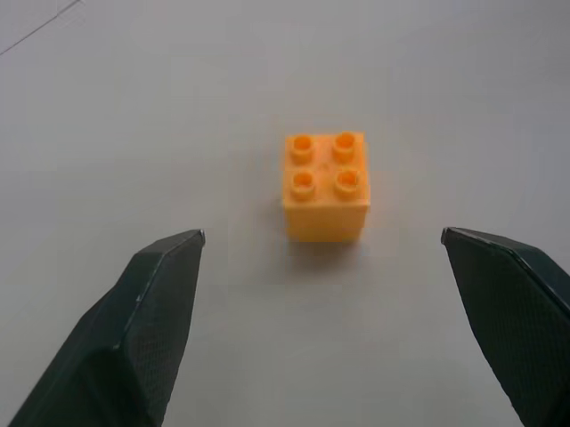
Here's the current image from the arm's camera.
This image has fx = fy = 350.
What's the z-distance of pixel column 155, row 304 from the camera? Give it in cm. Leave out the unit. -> 6.5
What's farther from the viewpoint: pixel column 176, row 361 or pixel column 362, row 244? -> pixel column 362, row 244
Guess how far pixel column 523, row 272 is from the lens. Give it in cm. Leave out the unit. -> 6.7
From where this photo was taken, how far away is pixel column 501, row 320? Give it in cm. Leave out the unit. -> 7.3
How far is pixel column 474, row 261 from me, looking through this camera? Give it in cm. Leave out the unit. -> 8.3
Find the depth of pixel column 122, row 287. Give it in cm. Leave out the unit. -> 6.3
